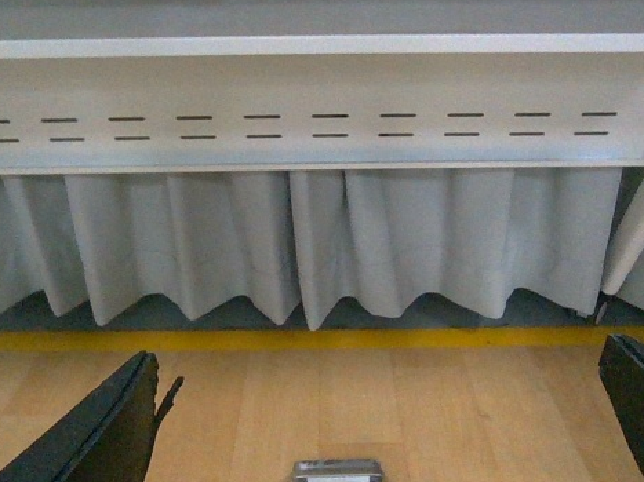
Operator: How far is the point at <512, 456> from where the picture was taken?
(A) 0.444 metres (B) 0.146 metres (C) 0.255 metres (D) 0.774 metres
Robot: D
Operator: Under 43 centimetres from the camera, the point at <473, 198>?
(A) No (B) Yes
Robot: A
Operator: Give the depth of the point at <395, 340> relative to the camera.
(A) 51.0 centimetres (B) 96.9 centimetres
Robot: B
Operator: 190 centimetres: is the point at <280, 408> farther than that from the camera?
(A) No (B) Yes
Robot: A
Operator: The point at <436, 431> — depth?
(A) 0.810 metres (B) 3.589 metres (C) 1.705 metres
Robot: A
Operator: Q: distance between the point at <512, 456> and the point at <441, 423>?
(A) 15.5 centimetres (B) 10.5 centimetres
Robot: B
